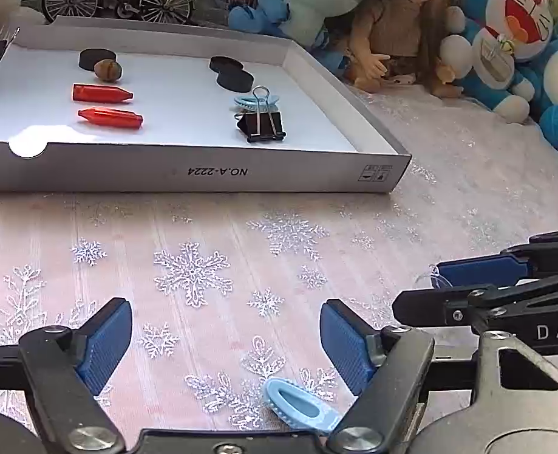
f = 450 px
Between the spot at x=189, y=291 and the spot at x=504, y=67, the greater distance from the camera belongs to the spot at x=504, y=67.
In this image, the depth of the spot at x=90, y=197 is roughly 241 millimeters.
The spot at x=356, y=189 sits 327 millimeters from the camera.
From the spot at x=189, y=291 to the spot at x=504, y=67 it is 615 millimeters.
